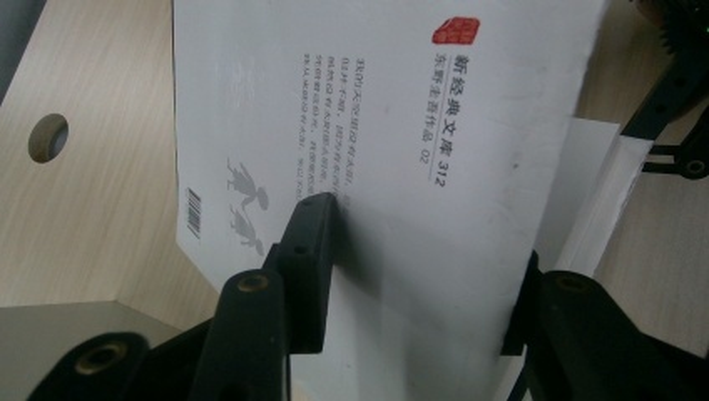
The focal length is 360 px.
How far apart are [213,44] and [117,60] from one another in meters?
0.235

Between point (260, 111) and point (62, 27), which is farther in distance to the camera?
point (62, 27)

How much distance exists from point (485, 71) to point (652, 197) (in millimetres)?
193

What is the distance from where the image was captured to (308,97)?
0.109 meters

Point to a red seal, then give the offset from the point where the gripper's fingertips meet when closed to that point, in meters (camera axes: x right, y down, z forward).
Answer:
(455, 30), offset (0.011, -0.042, -0.041)

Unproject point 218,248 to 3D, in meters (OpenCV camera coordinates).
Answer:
(-0.072, 0.025, 0.190)

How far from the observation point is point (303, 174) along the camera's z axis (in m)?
0.119

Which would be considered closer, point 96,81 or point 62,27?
point 96,81

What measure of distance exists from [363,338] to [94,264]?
0.291 m

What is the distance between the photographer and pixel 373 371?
9.9cm

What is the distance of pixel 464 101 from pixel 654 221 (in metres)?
0.191

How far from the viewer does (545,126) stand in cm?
6.4

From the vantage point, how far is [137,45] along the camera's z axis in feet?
1.098

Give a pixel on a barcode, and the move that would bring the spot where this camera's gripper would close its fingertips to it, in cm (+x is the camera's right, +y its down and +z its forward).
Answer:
[194, 214], offset (-10.0, 0.0, 9.1)

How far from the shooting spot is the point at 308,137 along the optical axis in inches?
4.45

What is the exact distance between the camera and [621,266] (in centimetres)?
19.6

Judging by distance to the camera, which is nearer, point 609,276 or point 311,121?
point 311,121

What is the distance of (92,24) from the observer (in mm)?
359

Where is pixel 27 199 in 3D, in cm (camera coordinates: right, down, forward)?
(-30.3, -0.1, 33.3)
